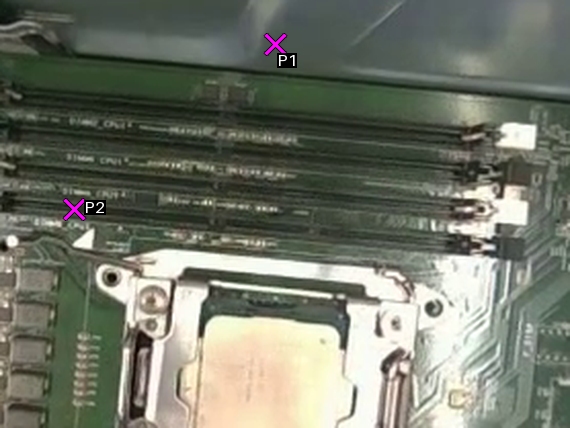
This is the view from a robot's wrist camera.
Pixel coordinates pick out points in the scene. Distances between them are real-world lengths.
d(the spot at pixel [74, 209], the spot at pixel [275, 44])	0.07 m.
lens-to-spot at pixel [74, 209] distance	0.23 m.
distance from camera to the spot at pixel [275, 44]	0.22 m.
